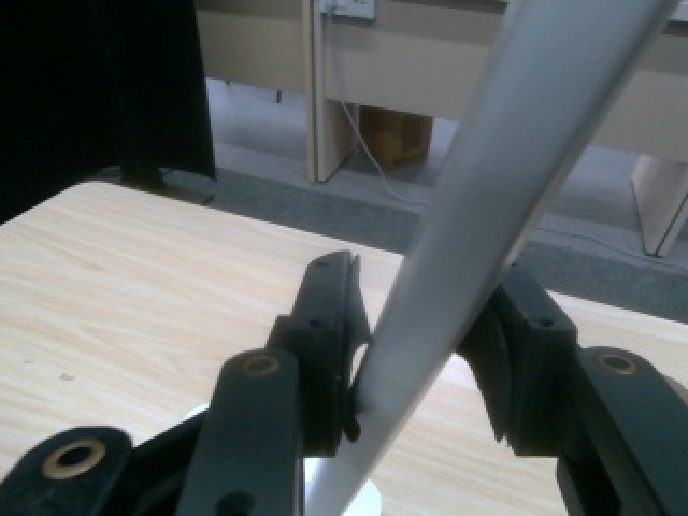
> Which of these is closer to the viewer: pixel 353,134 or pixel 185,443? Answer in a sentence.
Measured from the camera, the closer of pixel 353,134 and pixel 185,443 is pixel 185,443.
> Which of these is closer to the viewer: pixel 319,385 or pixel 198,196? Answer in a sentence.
Measured from the camera, the closer of pixel 319,385 and pixel 198,196 is pixel 319,385.
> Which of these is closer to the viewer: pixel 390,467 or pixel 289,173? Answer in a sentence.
Measured from the camera, the closer of pixel 390,467 and pixel 289,173 is pixel 390,467.
